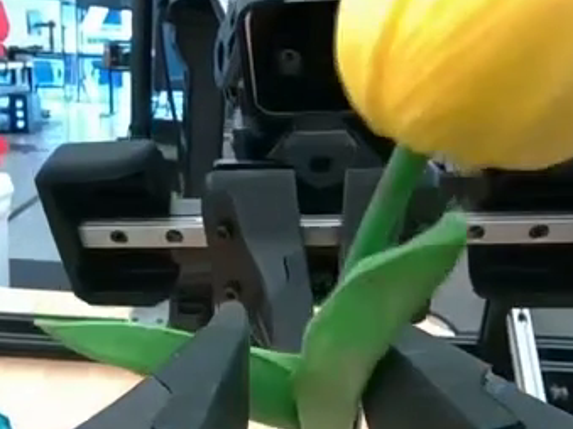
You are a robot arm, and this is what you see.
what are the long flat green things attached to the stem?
Leaves
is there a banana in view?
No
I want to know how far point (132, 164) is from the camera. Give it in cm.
I'd say 18.3 cm.
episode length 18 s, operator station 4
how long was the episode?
18 s
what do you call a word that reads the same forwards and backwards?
It's called a palindrome.
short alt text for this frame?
Yellow tulip in front of robot hardware
